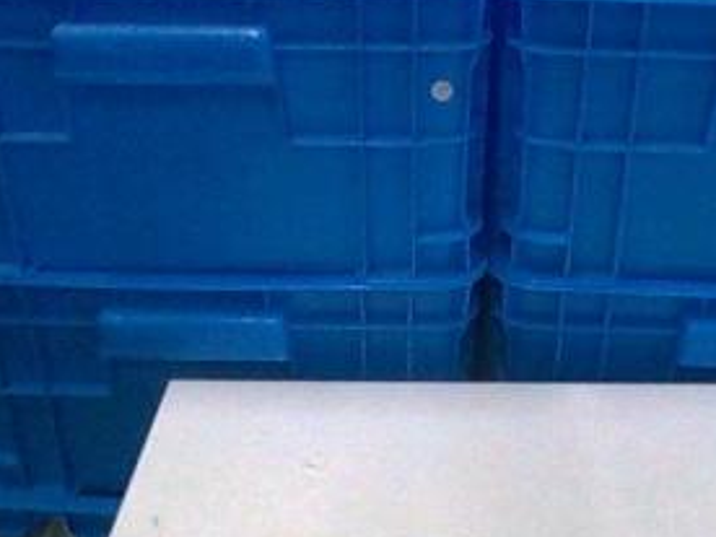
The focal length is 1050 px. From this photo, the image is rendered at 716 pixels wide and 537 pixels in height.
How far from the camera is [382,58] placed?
20.14 inches

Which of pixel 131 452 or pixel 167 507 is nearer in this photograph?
pixel 167 507

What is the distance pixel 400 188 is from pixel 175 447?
174 mm

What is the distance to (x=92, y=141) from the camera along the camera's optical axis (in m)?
0.537

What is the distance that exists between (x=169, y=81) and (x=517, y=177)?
0.597ft

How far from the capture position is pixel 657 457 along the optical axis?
509mm

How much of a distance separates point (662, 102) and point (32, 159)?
317 mm

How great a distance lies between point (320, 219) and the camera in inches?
21.81

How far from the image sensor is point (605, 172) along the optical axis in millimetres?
537

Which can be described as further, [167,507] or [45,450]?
[45,450]

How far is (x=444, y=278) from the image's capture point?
0.563m

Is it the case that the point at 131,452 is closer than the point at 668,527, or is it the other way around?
the point at 668,527

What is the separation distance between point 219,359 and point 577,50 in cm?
25.0

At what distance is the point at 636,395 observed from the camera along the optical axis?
55.8 centimetres

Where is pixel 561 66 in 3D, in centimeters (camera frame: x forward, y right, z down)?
(51.3, 10.0, -9.9)

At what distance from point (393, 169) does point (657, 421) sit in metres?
0.190

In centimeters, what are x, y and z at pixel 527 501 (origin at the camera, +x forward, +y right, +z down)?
(48.6, 8.0, 11.0)

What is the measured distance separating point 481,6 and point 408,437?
0.705ft

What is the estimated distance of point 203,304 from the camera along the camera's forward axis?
0.578m

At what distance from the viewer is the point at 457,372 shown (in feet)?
1.957

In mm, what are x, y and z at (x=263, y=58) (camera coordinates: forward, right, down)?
(498, -43, -98)
